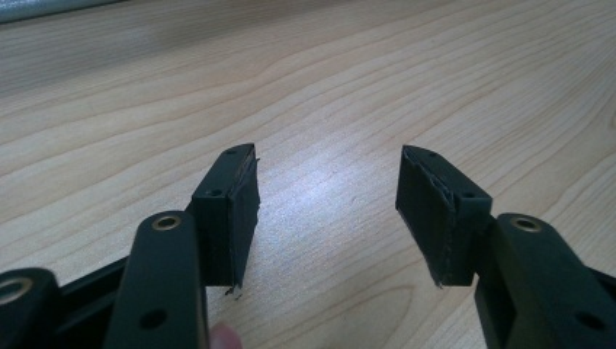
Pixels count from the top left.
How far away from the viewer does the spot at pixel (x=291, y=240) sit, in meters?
0.125 m
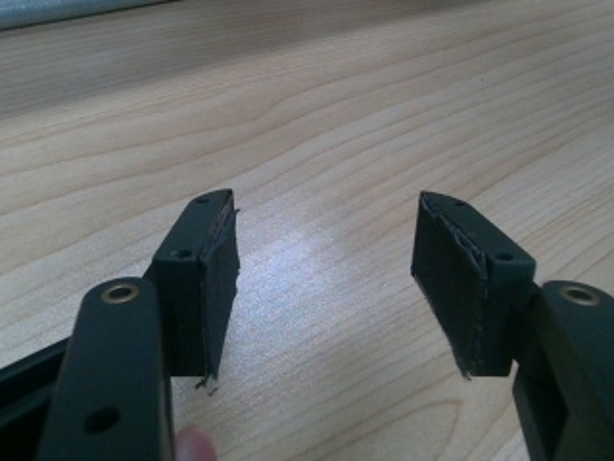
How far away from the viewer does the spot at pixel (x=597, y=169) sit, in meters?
0.195 m
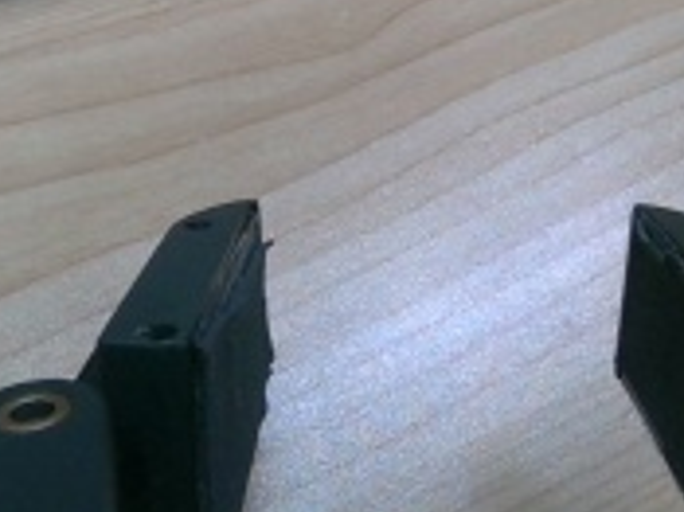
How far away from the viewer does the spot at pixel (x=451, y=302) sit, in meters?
0.134 m
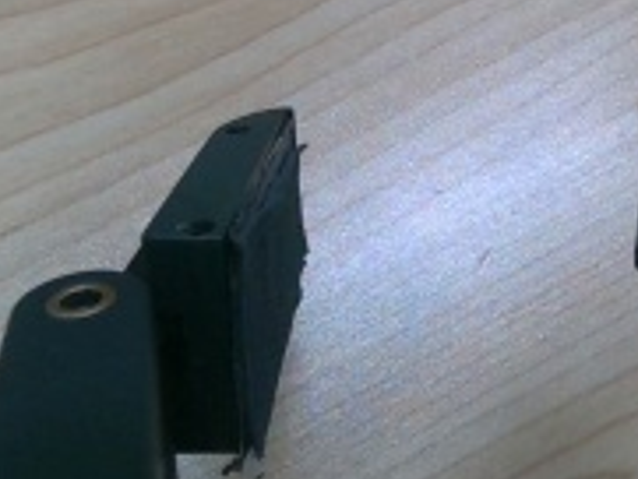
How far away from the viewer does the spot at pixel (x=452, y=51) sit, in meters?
0.151 m
